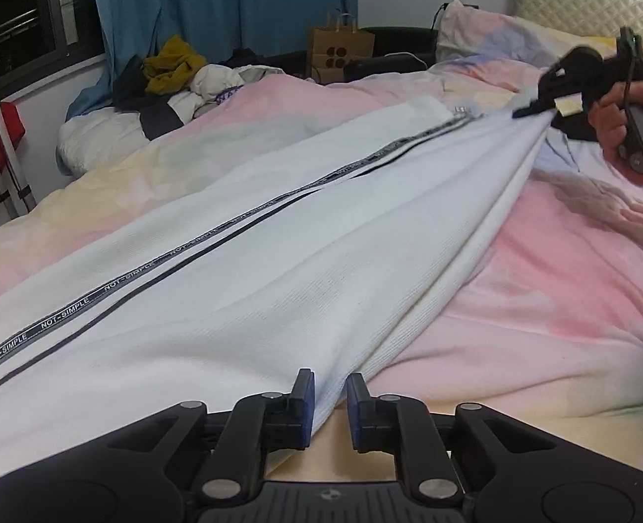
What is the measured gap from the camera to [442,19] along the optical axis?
1124 millimetres

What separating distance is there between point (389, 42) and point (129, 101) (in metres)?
1.26

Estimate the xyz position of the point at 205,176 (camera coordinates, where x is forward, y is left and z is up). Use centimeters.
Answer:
(42.5, 13.8, 10.3)

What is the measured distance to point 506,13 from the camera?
49.29 inches

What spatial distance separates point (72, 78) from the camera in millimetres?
1152

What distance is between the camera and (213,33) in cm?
146.6

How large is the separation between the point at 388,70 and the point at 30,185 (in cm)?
150.6

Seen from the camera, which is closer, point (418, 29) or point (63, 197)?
point (63, 197)

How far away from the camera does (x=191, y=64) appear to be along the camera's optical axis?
3.541 feet

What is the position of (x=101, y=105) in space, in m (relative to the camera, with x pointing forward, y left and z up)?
(1.116, 0.811, 0.591)

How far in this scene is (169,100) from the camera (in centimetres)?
106.4

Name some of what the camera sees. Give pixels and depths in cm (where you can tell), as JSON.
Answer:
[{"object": "white garment", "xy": [238, 265]}, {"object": "brown paper bag", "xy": [340, 54], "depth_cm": 164.7}, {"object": "padded headboard", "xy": [600, 2]}, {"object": "pastel bed cover", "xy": [575, 294]}]

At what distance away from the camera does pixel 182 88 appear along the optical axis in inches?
43.47

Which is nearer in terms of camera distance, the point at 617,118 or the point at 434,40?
the point at 617,118

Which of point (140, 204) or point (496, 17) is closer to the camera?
point (140, 204)

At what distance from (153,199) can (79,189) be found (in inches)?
6.58

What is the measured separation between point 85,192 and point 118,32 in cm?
115.3

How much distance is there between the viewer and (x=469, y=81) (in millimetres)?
789
